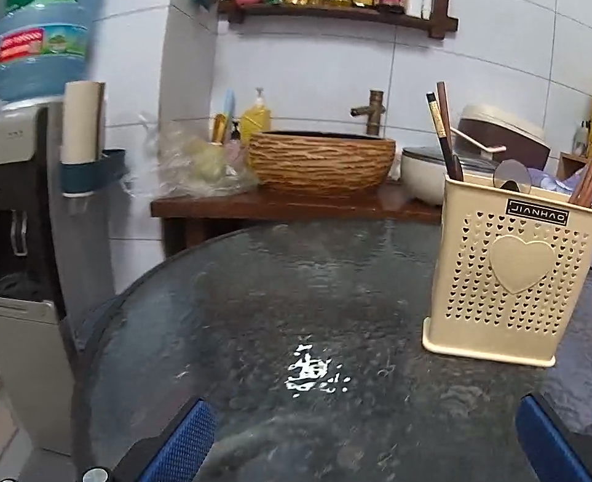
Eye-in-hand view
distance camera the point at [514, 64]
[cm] ~108.8 cm
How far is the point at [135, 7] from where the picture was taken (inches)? ~30.1 in
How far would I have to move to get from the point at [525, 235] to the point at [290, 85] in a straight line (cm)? ~108.6 cm
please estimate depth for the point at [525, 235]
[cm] ~25.8 cm
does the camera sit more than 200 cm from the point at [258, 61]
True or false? False
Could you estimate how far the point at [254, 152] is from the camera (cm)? ~92.5 cm
